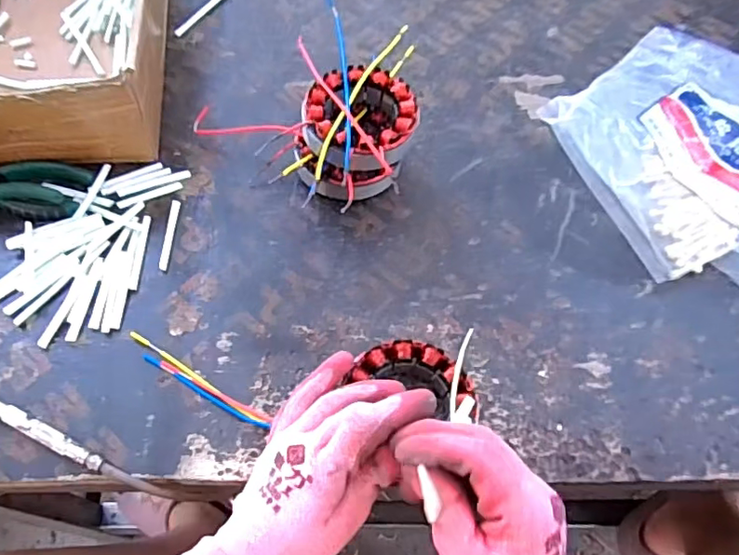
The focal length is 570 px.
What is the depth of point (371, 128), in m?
0.419
